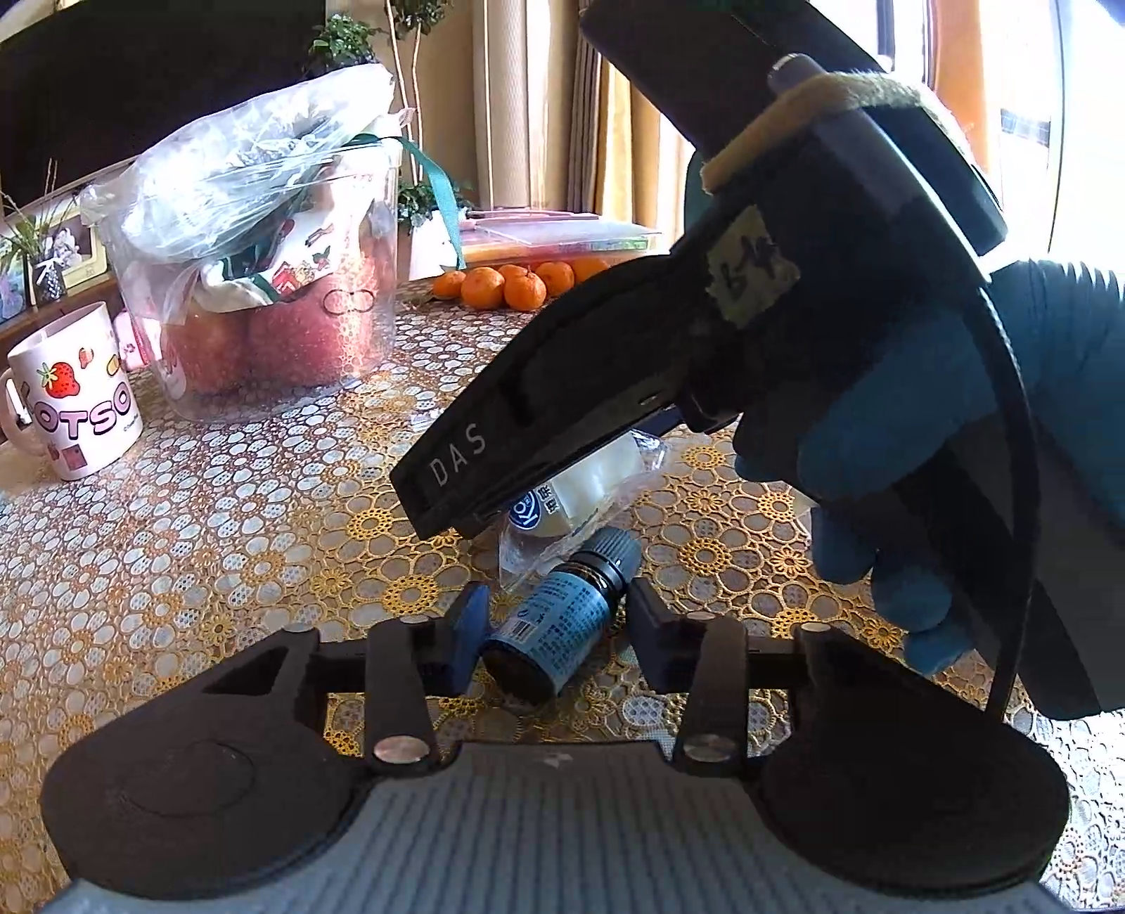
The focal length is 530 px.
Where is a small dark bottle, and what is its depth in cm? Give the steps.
Position in the image: (563, 623)
Edges: (538, 584), (598, 643)
Size in the image = sqrt((598 - 538)^2 + (643 - 584)^2) = 84 px
Physical size ≈ 2.2 cm
Distance from the camera = focal length * physical size / size in the image = 530 * 2.2 / 84 = 13.9 cm
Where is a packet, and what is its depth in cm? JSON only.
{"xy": [584, 493], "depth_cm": 16.9}
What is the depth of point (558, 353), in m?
0.095
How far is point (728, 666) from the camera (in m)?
0.081
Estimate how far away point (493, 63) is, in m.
1.294
